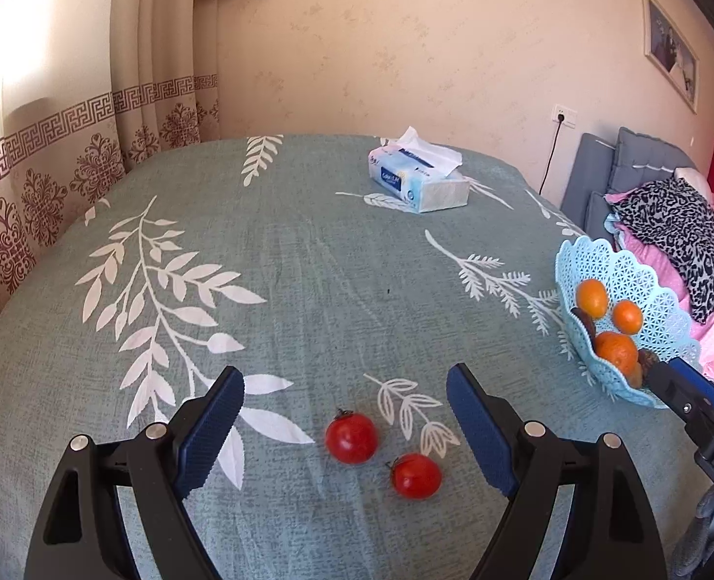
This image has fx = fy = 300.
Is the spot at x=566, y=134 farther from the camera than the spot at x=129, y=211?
Yes
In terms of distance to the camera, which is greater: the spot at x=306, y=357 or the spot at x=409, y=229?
The spot at x=409, y=229
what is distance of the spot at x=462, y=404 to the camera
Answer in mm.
98 mm
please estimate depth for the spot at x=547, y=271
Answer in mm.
306 mm
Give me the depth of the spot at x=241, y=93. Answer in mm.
871 mm
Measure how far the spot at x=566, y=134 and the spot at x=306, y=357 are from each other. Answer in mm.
1626 mm
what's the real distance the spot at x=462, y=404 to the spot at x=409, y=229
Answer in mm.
253 mm
